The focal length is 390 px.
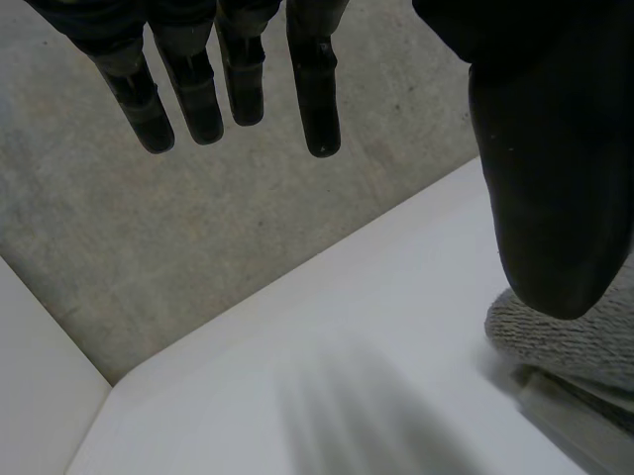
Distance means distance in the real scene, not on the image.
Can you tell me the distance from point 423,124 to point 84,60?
0.55 metres

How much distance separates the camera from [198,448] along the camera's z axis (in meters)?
0.36

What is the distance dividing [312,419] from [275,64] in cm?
52.9

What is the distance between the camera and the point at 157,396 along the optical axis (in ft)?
1.67

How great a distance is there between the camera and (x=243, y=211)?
0.65m

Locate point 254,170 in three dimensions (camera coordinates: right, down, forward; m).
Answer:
(-0.106, -0.116, 0.645)

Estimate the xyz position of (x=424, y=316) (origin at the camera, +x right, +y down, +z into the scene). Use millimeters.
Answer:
(99, 70, 360)

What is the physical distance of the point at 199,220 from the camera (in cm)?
64.1

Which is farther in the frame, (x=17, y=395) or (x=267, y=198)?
(x=267, y=198)

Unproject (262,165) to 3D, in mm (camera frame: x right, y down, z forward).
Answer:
(-93, -125, 646)

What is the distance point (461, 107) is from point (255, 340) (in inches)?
21.29

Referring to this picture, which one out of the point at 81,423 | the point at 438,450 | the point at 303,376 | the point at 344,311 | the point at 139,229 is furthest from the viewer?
the point at 139,229

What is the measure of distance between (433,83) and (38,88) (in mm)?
624

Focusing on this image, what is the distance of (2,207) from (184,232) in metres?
0.26

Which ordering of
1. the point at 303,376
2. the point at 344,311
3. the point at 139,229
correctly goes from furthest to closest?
1. the point at 139,229
2. the point at 344,311
3. the point at 303,376

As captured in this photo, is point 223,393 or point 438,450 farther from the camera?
point 223,393

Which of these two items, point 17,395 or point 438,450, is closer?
point 438,450

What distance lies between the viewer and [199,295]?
665mm

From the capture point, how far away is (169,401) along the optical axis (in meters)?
0.48

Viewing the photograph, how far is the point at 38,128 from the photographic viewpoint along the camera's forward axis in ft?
1.87

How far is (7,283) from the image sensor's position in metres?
0.56

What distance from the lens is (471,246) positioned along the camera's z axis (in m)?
0.43

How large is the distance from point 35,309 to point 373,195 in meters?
0.57
